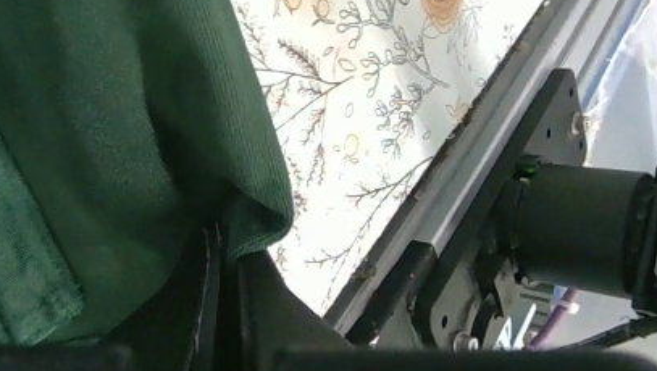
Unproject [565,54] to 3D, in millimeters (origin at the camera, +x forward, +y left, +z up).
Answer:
(442, -143, 81)

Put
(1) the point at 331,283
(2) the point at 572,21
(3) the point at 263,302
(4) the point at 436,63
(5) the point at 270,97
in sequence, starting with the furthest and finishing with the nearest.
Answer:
1. (2) the point at 572,21
2. (4) the point at 436,63
3. (1) the point at 331,283
4. (5) the point at 270,97
5. (3) the point at 263,302

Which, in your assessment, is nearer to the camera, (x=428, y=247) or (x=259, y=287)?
(x=259, y=287)

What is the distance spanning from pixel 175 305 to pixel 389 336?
0.22m

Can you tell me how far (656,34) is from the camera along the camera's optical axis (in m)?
0.59

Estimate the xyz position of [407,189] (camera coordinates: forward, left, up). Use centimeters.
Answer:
(31.5, -3.4, -0.1)

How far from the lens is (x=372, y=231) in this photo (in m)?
0.29

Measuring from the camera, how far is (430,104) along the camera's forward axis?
0.32 meters

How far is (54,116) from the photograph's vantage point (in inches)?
6.01

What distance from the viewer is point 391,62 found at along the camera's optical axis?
293mm

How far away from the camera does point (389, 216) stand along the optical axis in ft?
1.00

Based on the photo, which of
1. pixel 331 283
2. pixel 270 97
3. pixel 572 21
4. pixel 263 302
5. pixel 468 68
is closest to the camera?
pixel 263 302

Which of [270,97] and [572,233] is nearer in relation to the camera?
[270,97]

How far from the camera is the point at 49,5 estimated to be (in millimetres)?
141

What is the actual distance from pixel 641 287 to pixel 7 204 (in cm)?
27.5

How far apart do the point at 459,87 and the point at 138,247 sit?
0.22 meters

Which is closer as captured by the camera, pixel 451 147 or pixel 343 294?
pixel 343 294

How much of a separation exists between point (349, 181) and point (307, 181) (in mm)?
26

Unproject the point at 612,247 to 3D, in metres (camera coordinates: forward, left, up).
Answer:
(0.339, -0.129, -0.028)

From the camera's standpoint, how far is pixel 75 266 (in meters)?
0.17

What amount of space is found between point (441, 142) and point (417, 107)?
0.092 feet

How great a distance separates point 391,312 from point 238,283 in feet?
0.68

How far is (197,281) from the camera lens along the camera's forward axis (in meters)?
0.11
